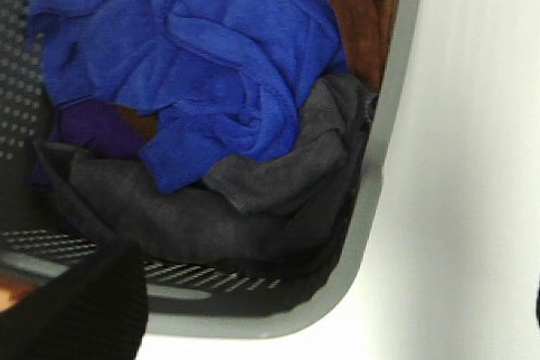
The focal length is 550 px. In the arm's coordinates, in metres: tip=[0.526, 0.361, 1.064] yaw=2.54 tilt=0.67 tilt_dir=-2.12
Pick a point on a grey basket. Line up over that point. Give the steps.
Grey basket: pixel (195, 300)
Where the gripper would land: (351, 300)
Offset right in the picture: about -0.076 m
Offset up in the picture: about -0.002 m
Picture right, in the arm's axes = (cos(yaw), sin(yaw)) = (cos(2.54), sin(2.54)) = (-0.824, 0.566)
Picture up, in the arm's axes = (-sin(yaw), cos(yaw)) = (-0.566, -0.824)
Move = offset right * picture right + offset up * picture up = -0.076 * (-0.824, 0.566) + (-0.002) * (-0.566, -0.824) = (0.064, -0.041) m
Target = tip + move = (0.526, 0.361) + (0.064, -0.041) = (0.590, 0.320) m
Distance to move = sqrt(0.064^2 + (-0.041)^2) = 0.076 m
Already lined up (within 0.02 m)? 0.076 >= 0.02, so no
